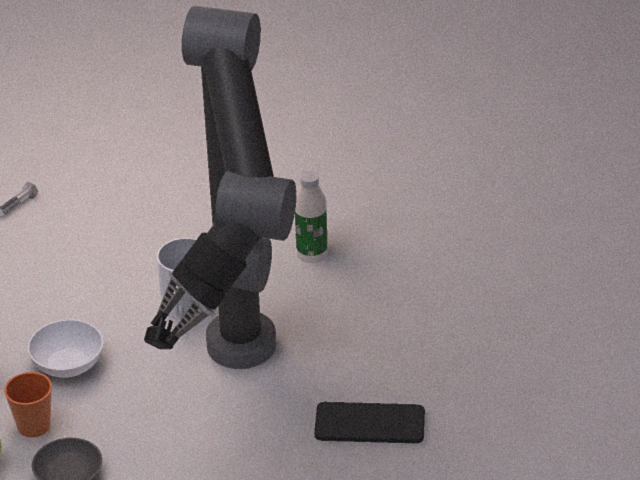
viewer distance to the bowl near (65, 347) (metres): 3.24
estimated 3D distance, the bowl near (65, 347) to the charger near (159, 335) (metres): 0.49
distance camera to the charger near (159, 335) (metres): 2.79
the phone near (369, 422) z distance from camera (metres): 3.09
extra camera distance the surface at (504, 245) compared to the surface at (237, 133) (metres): 0.62
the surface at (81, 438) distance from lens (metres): 3.10
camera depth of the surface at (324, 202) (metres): 3.34
